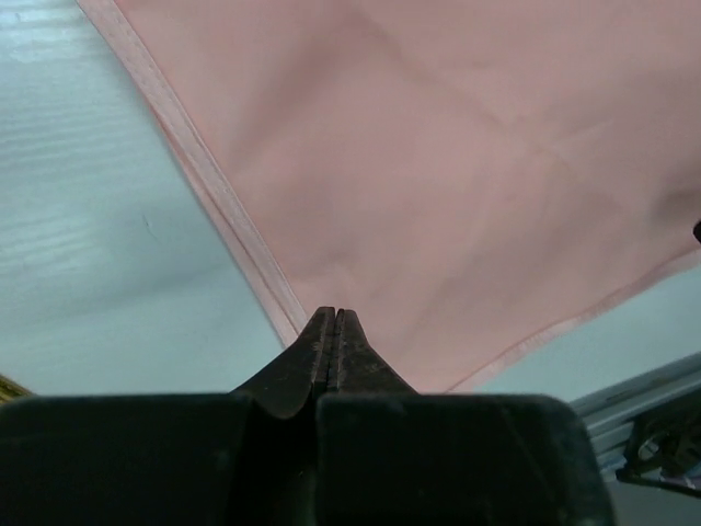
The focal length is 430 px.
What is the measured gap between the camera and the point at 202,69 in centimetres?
13.9

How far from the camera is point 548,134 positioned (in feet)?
0.65

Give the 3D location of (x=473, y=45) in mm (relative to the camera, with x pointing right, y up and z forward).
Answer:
(47, 87, 166)

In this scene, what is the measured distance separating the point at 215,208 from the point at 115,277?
0.04m

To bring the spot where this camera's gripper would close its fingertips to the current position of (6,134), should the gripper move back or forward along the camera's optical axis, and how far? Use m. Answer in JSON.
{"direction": "back", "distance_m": 0.021}

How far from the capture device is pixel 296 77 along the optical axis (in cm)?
14.9

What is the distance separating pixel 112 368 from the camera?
0.17 metres

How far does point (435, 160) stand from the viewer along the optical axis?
0.18 meters

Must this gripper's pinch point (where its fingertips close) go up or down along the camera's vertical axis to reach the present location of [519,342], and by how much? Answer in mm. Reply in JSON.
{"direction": "down", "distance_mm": 28}

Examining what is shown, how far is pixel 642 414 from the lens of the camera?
0.36 meters

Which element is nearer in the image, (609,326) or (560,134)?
(560,134)

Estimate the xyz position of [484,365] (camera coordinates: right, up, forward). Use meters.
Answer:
(0.078, -0.057, 0.255)

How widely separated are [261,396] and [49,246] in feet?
0.38

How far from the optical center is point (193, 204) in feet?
0.51

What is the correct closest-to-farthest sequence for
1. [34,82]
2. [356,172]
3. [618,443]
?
1. [34,82]
2. [356,172]
3. [618,443]

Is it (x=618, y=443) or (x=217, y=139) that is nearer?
(x=217, y=139)

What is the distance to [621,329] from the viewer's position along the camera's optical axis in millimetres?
291

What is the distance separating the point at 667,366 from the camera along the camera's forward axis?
0.34 m

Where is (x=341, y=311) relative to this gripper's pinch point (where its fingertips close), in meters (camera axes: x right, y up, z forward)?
(0.002, 0.002, -0.009)

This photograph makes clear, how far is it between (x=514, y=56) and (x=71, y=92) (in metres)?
0.16

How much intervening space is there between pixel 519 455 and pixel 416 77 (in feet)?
0.52

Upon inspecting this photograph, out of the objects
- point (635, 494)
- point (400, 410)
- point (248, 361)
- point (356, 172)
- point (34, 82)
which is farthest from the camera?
point (635, 494)

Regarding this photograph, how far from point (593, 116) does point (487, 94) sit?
0.206 feet

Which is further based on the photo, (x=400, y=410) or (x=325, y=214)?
(x=325, y=214)

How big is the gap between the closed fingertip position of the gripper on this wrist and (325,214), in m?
0.05

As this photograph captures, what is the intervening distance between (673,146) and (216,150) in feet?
0.78

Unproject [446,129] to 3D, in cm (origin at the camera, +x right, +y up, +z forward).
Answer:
(3.9, 5.8, 17.8)
